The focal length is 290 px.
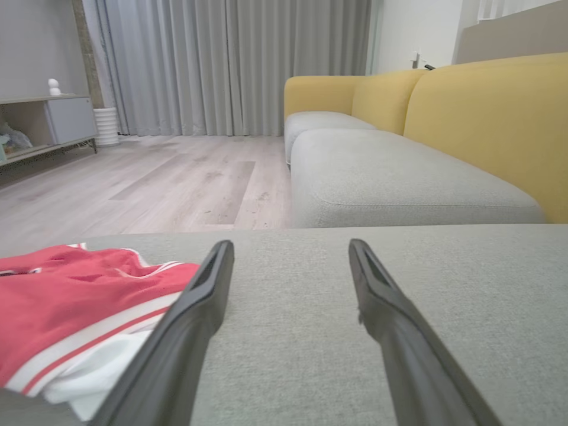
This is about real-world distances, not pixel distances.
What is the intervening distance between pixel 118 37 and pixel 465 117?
3.693 meters

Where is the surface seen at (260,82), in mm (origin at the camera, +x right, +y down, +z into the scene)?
(-271, -1529, 3452)

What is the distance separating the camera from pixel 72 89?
2.770m

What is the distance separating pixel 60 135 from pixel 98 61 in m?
1.541

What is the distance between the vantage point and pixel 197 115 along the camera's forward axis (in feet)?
11.691

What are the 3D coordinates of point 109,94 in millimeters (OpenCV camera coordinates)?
(-2033, -1382, 3407)

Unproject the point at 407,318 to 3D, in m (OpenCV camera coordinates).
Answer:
(0.031, 0.026, 0.069)

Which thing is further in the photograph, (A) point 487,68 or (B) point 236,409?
(A) point 487,68

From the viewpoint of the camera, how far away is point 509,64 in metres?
0.890

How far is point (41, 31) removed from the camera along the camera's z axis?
2398 mm

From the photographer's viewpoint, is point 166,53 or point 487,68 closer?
point 487,68

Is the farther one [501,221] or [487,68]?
[487,68]

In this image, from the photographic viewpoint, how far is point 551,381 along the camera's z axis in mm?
181

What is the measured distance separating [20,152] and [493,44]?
112.18 inches

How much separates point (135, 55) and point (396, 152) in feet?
11.480

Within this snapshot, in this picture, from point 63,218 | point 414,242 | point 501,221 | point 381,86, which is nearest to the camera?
point 414,242

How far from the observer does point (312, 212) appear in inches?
26.62

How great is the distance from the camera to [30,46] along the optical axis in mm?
2288

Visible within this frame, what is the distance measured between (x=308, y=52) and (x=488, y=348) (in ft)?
12.106

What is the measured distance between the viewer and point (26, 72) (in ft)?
7.416

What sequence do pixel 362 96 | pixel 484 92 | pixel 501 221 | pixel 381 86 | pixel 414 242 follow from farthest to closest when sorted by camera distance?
1. pixel 362 96
2. pixel 381 86
3. pixel 484 92
4. pixel 501 221
5. pixel 414 242

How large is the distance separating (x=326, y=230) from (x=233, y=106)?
344.7 centimetres

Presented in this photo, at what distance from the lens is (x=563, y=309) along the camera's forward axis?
0.791ft
